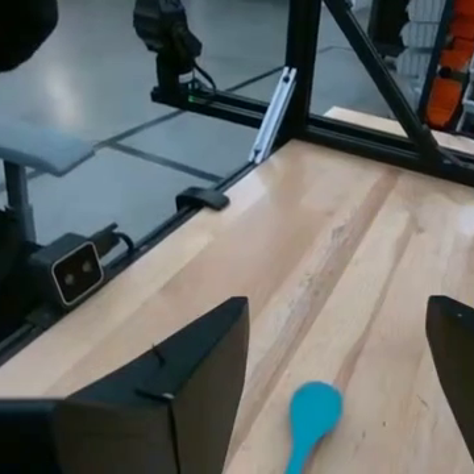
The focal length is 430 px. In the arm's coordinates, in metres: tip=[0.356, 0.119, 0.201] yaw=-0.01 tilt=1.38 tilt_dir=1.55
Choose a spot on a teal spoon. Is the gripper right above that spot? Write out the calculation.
Teal spoon: pixel (315, 412)
Going straight down, the gripper lands: below the picture
Error right in the picture: about 0.018 m
Error up in the picture: about 0.105 m
Picture right, in the arm's axes = (cos(yaw), sin(yaw)) = (cos(-0.01), sin(-0.01)) = (1.000, -0.010)
Picture up, in the arm's axes = (-sin(yaw), cos(yaw)) = (0.010, 1.000)
Move = error right * picture right + error up * picture up = 0.018 * (1.000, -0.010) + 0.105 * (0.010, 1.000) = (0.019, 0.105) m
New position = tip + move = (0.356, 0.119) + (0.019, 0.105) = (0.375, 0.224) m
Length of the move = sqrt(0.019^2 + 0.105^2) = 0.107 m
Lined up (within 0.02 m)? 0.107 >= 0.02, so no
